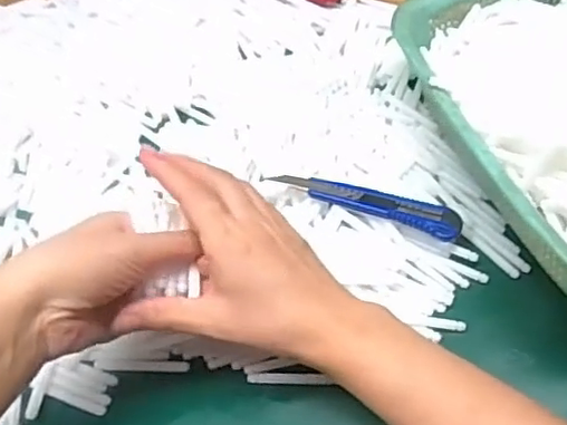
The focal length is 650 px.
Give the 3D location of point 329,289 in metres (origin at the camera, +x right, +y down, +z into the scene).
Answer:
(0.027, 0.045, 0.380)

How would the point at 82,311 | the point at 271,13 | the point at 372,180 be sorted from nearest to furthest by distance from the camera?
the point at 82,311, the point at 372,180, the point at 271,13

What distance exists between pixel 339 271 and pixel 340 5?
0.919 ft

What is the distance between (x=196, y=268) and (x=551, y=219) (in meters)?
0.22

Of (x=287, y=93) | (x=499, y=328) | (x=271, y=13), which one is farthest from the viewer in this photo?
(x=271, y=13)

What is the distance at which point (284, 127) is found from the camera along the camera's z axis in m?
0.54

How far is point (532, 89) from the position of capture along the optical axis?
17.46 inches

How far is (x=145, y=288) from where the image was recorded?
1.289 ft

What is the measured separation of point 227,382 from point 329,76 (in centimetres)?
27.4

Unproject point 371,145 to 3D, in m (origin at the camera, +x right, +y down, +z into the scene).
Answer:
(0.069, -0.051, 0.511)

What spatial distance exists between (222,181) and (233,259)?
5.9 cm

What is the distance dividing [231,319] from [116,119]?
0.26 meters

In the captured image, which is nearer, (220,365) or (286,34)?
(220,365)

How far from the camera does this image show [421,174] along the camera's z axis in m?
0.49

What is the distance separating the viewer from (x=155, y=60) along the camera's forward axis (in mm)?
595

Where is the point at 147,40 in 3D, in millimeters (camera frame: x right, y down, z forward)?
(-108, -143, 612)

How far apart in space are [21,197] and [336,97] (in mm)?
246

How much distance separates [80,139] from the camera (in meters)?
0.56

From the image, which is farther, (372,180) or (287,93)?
(287,93)

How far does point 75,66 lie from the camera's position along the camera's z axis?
609 mm

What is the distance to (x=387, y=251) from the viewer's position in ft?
1.48

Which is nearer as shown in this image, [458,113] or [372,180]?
[458,113]

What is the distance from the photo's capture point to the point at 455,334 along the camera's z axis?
0.41 metres
